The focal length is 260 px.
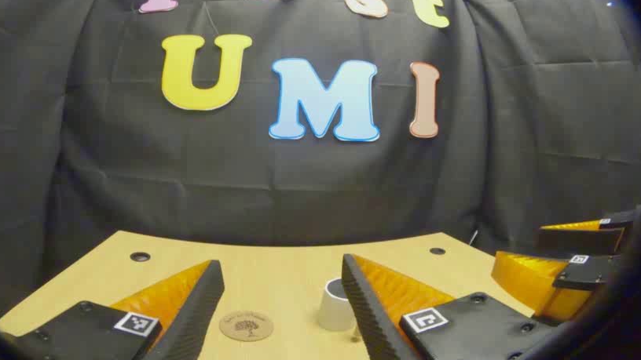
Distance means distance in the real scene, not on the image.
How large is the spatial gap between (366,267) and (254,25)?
78.3 cm

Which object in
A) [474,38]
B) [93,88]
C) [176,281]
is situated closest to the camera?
[176,281]

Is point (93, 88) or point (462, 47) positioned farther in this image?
point (462, 47)

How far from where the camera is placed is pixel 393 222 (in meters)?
0.756

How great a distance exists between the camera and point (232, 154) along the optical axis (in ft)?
2.128

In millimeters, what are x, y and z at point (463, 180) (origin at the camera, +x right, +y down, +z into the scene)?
(507, 20, 786)

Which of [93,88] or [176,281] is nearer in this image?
[176,281]

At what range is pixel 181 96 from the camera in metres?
0.598

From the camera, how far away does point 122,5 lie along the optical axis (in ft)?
1.608

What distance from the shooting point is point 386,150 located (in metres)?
0.722

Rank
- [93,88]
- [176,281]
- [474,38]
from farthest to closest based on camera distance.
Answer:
[474,38] > [93,88] > [176,281]

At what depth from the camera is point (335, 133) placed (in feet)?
2.255

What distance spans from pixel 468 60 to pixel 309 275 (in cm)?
94.9

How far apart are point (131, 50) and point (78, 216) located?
2.279 ft

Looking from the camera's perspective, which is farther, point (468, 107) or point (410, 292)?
point (468, 107)

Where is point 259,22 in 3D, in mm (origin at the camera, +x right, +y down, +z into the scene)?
(-170, -542, 607)

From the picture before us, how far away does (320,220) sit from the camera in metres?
0.712

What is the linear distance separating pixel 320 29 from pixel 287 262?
2.466 feet

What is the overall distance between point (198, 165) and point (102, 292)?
1.525ft

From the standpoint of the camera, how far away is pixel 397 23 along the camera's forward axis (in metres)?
0.679

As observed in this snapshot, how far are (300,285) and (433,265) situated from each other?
326 millimetres

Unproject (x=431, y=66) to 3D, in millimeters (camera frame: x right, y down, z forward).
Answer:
(396, -416, 716)

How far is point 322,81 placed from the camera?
663mm
